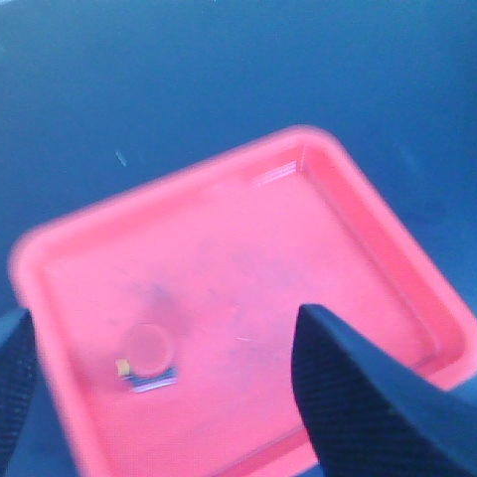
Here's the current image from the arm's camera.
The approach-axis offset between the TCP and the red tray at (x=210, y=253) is 32.7 centimeters.
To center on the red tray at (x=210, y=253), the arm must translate right.
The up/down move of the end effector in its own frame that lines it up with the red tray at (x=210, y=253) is 13.6 centimeters down.
